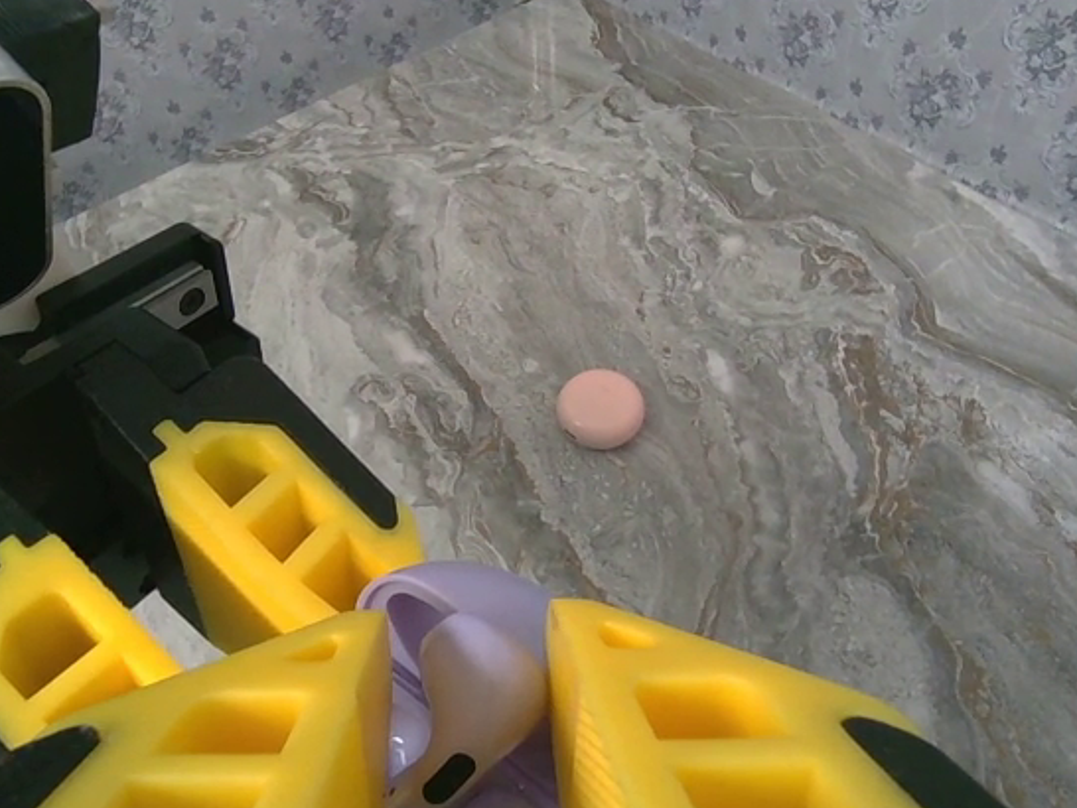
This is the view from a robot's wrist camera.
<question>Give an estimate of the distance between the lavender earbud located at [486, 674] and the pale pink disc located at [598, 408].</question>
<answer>36 cm.</answer>
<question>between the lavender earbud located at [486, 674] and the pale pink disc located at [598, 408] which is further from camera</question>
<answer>The pale pink disc.</answer>
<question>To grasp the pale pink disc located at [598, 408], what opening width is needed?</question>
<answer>5 cm.</answer>
